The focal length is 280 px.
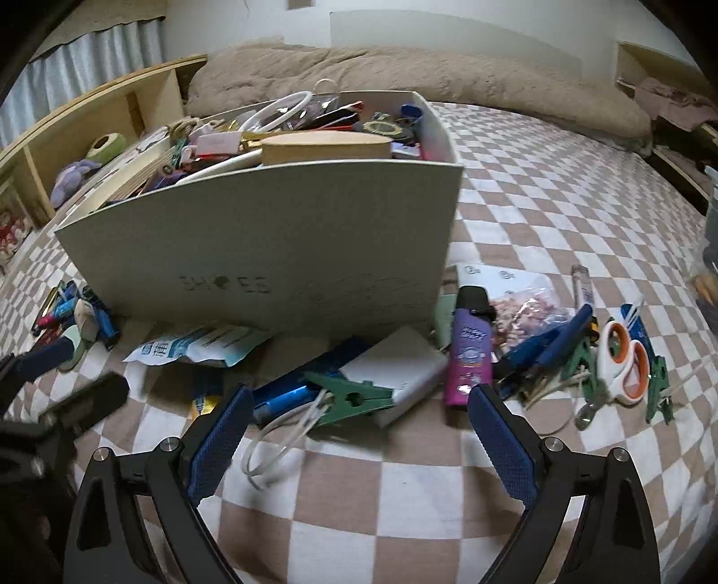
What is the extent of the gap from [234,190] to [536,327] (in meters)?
0.18

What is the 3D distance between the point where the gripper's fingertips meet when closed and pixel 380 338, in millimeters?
44

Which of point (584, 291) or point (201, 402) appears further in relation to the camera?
point (584, 291)

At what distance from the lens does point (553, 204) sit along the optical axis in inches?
11.11

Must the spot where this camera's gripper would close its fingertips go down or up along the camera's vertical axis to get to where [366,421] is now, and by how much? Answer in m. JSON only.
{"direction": "down", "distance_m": 0.021}

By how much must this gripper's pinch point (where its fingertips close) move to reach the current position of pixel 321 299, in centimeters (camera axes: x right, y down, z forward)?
(-2.3, -4.1, 1.7)

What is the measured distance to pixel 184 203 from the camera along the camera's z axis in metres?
0.10

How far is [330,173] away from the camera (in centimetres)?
9.0

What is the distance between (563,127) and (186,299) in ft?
3.73

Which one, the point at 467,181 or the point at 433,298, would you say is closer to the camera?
the point at 433,298

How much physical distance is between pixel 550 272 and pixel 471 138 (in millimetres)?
392

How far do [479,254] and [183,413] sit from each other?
24.8 cm

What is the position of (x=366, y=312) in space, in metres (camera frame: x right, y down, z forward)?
(0.002, 0.002, 0.150)

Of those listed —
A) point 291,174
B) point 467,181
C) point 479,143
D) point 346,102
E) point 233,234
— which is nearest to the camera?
point 291,174

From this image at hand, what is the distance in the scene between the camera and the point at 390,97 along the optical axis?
0.25 m

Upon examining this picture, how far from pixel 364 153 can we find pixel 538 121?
3.158 feet

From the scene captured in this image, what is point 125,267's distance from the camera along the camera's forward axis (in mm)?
139

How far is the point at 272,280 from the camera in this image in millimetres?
137

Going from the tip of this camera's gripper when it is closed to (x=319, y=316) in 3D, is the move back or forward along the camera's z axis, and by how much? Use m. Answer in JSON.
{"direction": "forward", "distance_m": 0.028}

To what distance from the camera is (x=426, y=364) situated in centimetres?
13.3

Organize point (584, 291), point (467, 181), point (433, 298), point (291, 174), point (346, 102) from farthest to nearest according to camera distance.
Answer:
1. point (467, 181)
2. point (346, 102)
3. point (584, 291)
4. point (433, 298)
5. point (291, 174)

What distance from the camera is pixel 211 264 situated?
0.431 ft

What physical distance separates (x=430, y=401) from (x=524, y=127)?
80.7 centimetres

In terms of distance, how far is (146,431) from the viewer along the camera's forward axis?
0.12 metres

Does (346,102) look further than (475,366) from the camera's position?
Yes

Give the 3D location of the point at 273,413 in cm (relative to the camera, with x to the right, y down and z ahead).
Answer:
(-4.6, 5.4, 13.2)

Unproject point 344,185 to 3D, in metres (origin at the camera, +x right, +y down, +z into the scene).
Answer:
(-0.006, -0.045, 0.094)
